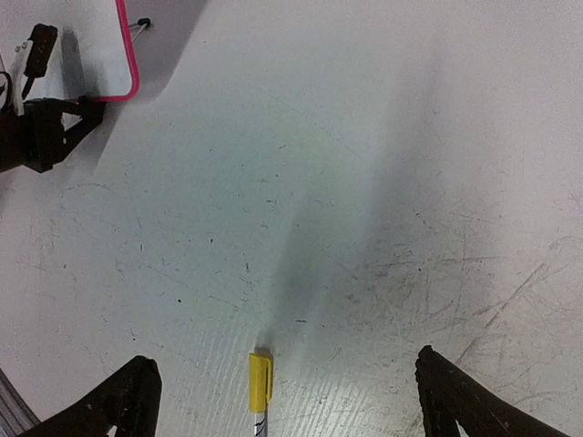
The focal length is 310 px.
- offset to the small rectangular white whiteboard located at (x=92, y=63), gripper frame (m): left 0.203 / up 0.119 / forward 0.244
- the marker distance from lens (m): 0.193
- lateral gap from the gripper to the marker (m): left 0.018
